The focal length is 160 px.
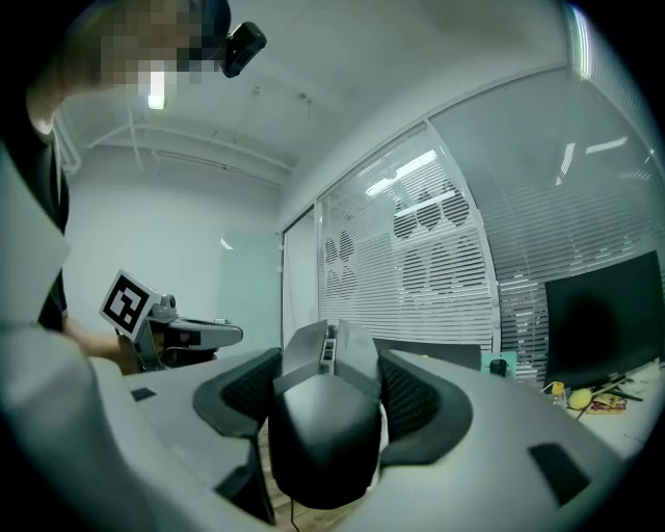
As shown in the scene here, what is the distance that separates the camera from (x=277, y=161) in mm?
1971

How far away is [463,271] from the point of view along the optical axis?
61.3 centimetres

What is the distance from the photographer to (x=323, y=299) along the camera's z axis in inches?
54.57

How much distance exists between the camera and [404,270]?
0.86m

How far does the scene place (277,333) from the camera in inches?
76.38

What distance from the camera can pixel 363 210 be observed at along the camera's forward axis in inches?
45.22

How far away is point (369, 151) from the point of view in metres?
1.09

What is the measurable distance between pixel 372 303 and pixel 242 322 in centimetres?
163.3

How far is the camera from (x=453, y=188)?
0.66 meters

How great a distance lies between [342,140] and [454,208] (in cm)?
137.6

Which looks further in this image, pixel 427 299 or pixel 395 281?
pixel 395 281

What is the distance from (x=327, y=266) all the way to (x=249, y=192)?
1.85 metres

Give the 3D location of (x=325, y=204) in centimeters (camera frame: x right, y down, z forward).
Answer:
(-7.4, -65.2, 151.8)

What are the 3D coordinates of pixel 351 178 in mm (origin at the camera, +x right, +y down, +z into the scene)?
(165, -798, 1266)

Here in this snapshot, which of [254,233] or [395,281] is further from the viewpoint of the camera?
[254,233]

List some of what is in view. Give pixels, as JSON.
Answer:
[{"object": "mouse", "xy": [323, 427]}]

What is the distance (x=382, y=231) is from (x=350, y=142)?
103.3 cm

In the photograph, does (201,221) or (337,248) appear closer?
(337,248)
